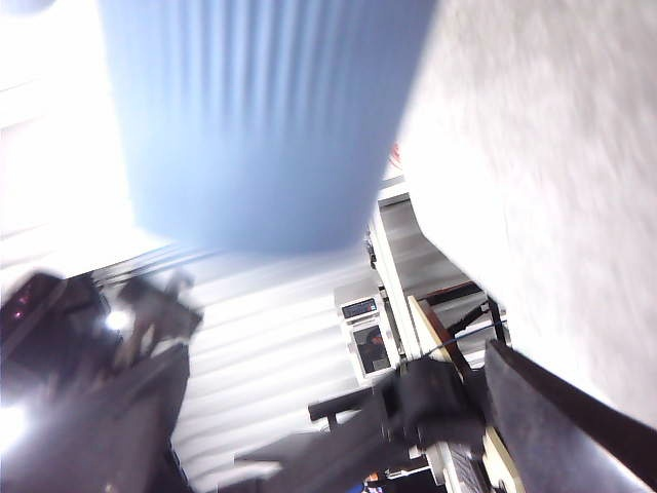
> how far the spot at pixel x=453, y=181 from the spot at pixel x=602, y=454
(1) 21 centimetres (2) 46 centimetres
2
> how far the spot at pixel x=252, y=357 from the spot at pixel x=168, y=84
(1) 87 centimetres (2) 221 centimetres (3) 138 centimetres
2
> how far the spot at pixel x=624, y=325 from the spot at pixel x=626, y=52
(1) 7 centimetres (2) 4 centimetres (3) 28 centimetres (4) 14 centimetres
4
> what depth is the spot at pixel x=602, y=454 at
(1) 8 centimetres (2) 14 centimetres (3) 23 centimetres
1
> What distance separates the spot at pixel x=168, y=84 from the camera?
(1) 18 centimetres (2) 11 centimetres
2
